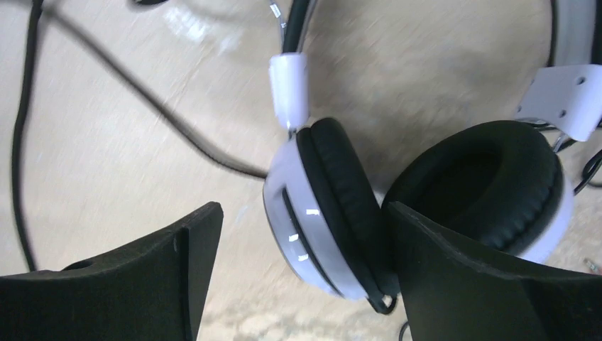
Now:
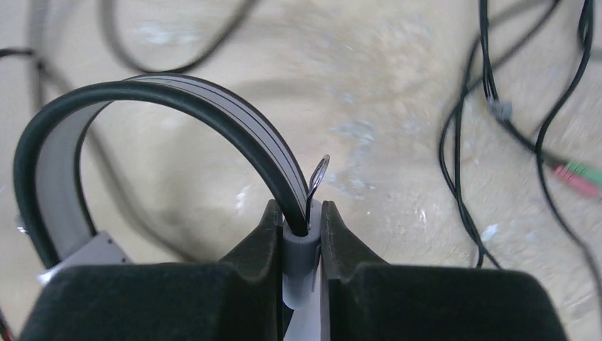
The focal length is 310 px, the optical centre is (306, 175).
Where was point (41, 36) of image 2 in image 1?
out of view
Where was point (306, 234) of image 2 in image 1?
on the gripper
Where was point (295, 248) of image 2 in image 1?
on the gripper
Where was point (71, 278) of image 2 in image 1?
on the gripper
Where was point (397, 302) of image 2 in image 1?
on the gripper
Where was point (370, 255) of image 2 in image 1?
on the gripper
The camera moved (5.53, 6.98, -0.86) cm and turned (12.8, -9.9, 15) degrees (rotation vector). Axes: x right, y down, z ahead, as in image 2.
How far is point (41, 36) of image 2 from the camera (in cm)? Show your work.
Match in image 1: out of view, so can't triangulate
Estimated depth ≈ 22.5 cm
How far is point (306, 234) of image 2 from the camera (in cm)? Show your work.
Match in image 1: it moves with the camera, so can't triangulate
Estimated depth ≈ 10.2 cm
